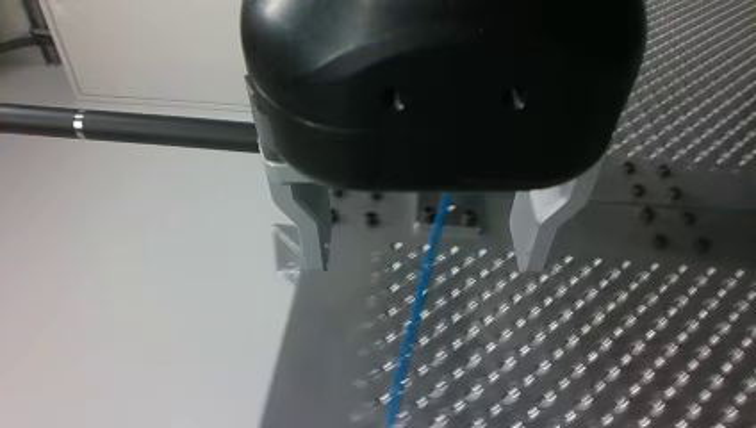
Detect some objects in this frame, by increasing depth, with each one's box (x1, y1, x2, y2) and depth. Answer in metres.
- black metal rod: [0, 103, 259, 153]; 0.532 m
- black metal rod: [0, 36, 37, 54]; 1.954 m

